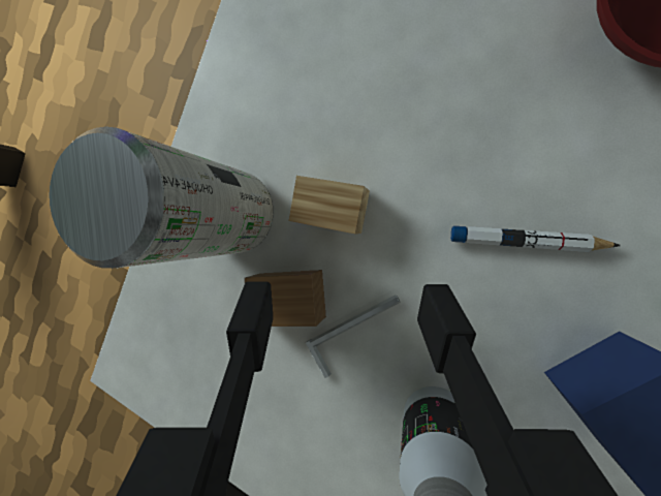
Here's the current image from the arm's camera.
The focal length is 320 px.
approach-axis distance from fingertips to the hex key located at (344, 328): 75 mm.
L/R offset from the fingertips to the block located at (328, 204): 7 mm to the left.
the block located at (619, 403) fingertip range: 148 mm.
